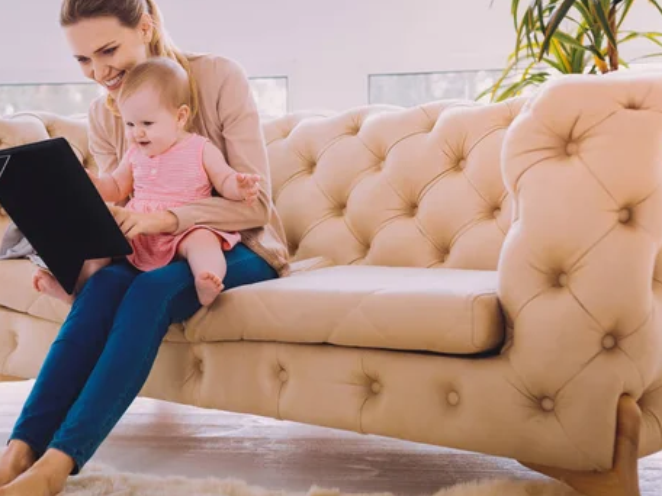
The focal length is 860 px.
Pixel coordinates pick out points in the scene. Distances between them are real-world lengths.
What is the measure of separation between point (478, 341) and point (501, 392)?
0.30 ft

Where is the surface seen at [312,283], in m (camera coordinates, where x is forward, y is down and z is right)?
(1.65, 0.07, -0.04)

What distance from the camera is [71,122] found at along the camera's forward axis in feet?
7.66

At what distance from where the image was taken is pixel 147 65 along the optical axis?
5.55ft

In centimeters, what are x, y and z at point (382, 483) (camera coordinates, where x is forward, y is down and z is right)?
(166, 46, 10)

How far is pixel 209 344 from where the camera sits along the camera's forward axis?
1.69 m

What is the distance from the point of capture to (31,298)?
79.2 inches

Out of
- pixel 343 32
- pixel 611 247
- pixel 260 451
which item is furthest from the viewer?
pixel 343 32

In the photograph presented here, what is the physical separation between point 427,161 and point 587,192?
73cm

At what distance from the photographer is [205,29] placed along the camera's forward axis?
332cm

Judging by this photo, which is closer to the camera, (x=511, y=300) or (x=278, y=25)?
(x=511, y=300)

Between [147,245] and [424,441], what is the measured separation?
2.18 ft

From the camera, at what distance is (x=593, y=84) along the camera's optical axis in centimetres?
136

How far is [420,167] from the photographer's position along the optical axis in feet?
6.70

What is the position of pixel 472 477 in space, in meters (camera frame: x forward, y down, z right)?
(1.69, 0.45, 0.28)

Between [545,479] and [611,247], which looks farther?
[545,479]

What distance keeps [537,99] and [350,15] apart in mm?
1974

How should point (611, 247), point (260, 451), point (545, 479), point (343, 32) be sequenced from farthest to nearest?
1. point (343, 32)
2. point (260, 451)
3. point (545, 479)
4. point (611, 247)

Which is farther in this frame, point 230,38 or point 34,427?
point 230,38

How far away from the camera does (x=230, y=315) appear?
1630 mm

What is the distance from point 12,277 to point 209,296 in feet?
2.35

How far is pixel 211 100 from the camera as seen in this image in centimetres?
183

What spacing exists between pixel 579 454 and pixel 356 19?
7.39 feet
